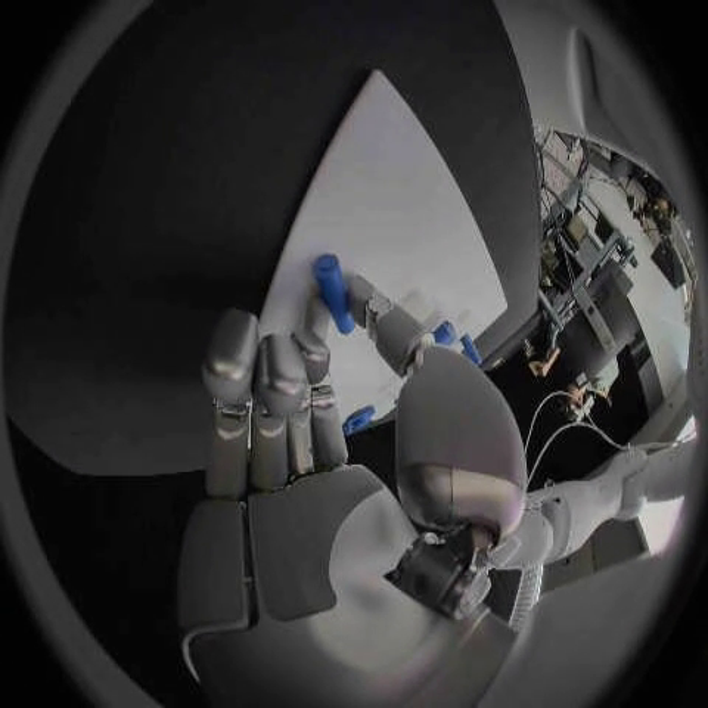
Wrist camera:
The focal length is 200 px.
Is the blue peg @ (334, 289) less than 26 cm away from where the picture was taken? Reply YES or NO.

YES.

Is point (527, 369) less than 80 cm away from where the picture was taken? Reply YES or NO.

NO.

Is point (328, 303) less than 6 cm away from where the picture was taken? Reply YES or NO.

NO.

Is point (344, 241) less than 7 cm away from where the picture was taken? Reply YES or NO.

NO.

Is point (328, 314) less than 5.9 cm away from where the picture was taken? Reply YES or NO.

NO.

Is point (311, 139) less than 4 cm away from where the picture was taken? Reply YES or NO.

NO.

